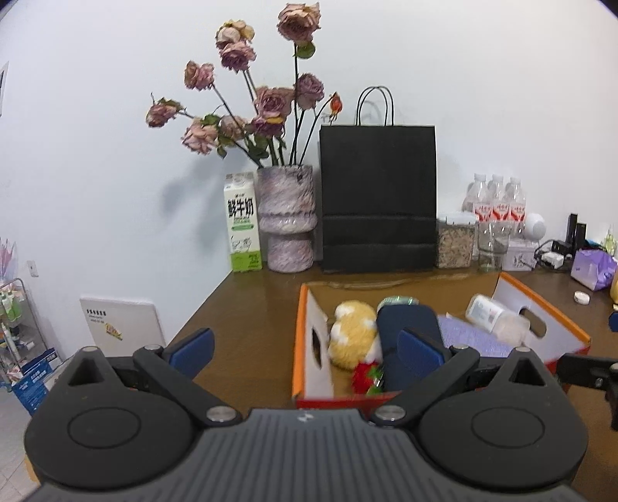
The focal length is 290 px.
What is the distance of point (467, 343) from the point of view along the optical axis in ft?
0.913

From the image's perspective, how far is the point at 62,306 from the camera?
96.1 cm

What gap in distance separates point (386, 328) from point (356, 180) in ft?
1.267

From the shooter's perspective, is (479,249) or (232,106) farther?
(232,106)

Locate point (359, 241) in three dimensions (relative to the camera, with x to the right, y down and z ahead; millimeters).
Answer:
(114, -36, 625)

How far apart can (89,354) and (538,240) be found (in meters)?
0.912

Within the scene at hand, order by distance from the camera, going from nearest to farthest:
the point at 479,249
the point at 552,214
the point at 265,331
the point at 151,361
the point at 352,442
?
the point at 352,442 → the point at 151,361 → the point at 265,331 → the point at 479,249 → the point at 552,214

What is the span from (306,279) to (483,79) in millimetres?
718

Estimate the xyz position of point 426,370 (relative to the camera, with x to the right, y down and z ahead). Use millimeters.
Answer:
(50, 47, 106)

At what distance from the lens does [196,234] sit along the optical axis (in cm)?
78.3

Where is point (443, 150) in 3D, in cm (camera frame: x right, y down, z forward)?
(34.9, -27.6, 64.2)

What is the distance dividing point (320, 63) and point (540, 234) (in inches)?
29.41

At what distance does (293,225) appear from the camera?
61.9 centimetres

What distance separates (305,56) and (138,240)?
2.404 ft

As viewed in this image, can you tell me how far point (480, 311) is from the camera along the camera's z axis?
34.2 cm

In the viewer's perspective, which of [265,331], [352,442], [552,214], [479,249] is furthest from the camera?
[552,214]

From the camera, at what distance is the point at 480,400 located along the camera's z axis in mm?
57

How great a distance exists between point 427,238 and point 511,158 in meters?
0.380

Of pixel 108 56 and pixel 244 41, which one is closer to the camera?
pixel 244 41

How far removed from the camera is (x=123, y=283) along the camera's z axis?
2.849 ft

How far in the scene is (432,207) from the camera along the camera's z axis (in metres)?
0.580

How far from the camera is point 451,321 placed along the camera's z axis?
1.036 feet

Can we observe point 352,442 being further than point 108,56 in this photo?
No
